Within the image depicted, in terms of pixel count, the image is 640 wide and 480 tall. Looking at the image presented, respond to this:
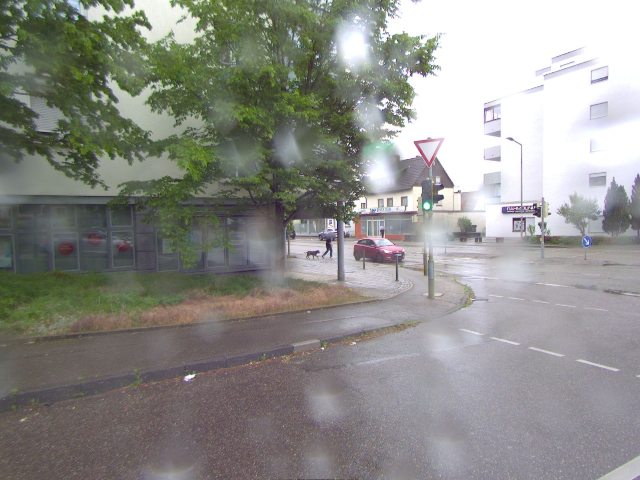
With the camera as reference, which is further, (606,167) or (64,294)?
(606,167)

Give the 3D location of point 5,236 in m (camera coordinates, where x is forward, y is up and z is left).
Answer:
(9.89, 0.08, 7.85)

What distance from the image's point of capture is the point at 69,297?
21.9 ft

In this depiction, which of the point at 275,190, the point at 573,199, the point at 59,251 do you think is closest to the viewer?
the point at 275,190

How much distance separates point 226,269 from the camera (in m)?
12.7

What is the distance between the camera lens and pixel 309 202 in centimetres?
991

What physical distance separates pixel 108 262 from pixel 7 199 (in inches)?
105

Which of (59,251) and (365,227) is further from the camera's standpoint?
(365,227)

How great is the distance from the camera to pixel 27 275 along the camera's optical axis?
28.7 ft

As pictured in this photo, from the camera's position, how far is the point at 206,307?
693 centimetres

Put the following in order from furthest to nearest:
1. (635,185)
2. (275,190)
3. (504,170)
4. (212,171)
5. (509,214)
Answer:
(504,170)
(509,214)
(635,185)
(275,190)
(212,171)

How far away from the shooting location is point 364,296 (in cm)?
967

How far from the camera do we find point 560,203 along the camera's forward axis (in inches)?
1295

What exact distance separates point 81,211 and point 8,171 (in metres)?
1.76

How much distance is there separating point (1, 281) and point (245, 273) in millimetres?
5806

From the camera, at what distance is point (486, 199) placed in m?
44.6

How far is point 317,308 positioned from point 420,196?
14.7ft

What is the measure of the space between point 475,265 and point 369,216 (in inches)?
1389

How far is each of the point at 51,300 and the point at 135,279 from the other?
282 cm

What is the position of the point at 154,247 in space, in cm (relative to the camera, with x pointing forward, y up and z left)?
(1149, -21, 481)

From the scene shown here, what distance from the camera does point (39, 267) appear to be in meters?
10.0

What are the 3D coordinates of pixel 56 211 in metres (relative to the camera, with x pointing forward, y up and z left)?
(10.38, 0.71, 6.92)

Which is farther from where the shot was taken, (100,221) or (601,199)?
(601,199)
